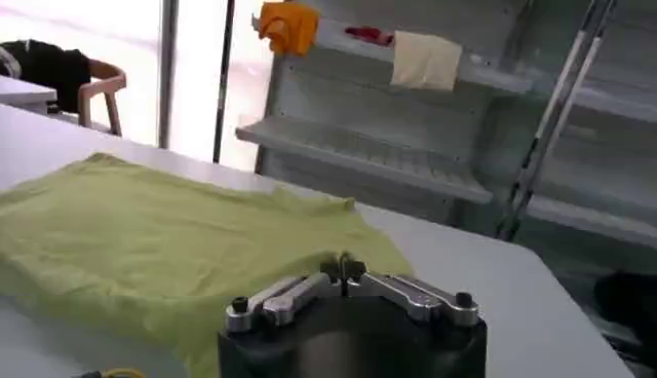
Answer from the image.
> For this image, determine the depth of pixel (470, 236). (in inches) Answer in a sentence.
The distance from the camera to pixel (470, 236) is 24in.
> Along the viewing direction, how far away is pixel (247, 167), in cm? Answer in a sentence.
The depth of pixel (247, 167) is 185cm.
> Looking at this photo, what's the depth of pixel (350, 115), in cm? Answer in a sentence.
The range from the camera to pixel (350, 115) is 147cm.
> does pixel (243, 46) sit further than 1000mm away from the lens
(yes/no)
yes
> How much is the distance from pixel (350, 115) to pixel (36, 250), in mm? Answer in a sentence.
distance from pixel (350, 115) to pixel (36, 250) is roughly 1260mm
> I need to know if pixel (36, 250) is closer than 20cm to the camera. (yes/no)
no
